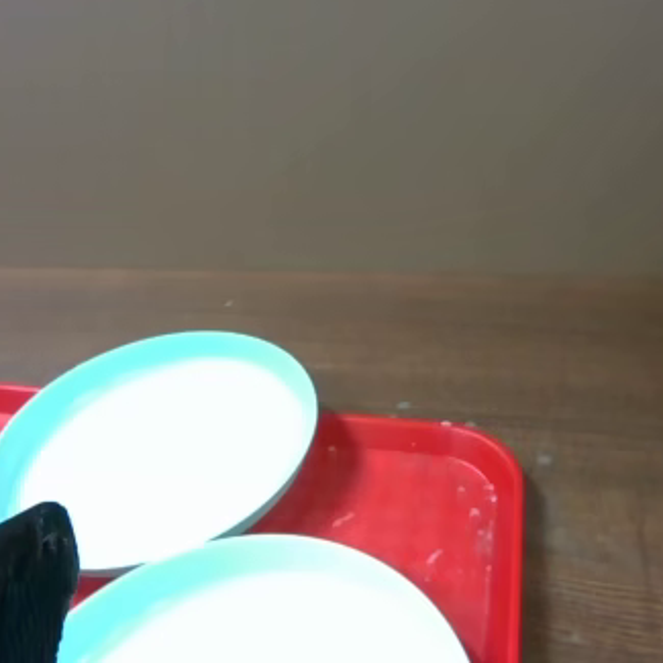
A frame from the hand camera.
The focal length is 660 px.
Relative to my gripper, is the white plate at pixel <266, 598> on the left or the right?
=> Left
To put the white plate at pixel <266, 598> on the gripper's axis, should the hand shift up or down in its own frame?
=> Down
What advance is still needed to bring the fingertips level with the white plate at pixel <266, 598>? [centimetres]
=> 13.9 centimetres
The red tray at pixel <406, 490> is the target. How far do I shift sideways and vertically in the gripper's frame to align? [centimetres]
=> 0.6 centimetres right / 18.0 centimetres down
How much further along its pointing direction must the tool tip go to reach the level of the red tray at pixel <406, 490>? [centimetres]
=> 21.6 centimetres
